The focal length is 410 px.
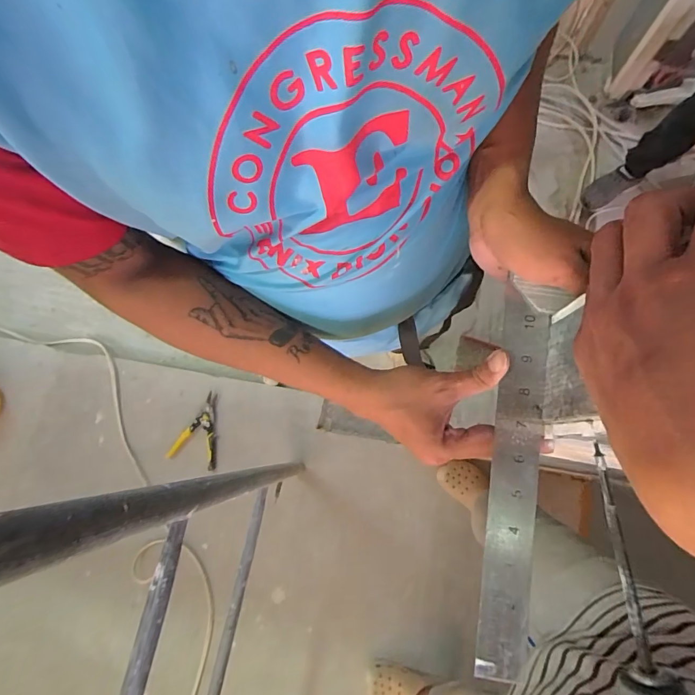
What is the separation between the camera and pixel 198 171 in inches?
8.53

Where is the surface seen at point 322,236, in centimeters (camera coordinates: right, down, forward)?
(-1.9, -8.1, 30.3)

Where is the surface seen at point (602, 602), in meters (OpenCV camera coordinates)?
(0.325, 0.325, 0.522)

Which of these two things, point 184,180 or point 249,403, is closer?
point 184,180

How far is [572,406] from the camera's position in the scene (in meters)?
0.272

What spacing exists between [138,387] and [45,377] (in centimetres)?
26.5

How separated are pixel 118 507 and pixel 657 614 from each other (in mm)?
593

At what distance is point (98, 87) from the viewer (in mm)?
170

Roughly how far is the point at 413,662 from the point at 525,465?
104.8 cm

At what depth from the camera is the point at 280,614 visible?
1118mm

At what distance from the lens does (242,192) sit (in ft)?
0.781

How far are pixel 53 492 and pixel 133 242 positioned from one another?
41.89 inches

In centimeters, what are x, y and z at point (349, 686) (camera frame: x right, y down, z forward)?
(0.4, 89.4, 108.0)

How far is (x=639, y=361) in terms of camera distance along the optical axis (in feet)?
0.476

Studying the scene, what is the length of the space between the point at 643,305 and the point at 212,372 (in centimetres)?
126.8

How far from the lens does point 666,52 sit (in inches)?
50.36

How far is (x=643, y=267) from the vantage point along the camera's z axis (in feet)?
0.541

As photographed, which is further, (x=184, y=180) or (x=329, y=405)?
(x=329, y=405)

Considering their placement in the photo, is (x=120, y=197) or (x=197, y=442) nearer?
(x=120, y=197)

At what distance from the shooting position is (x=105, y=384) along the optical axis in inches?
50.69

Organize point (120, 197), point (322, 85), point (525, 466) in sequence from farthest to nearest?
point (525, 466)
point (120, 197)
point (322, 85)

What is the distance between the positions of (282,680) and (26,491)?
82.1 centimetres

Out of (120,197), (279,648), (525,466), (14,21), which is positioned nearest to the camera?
(14,21)
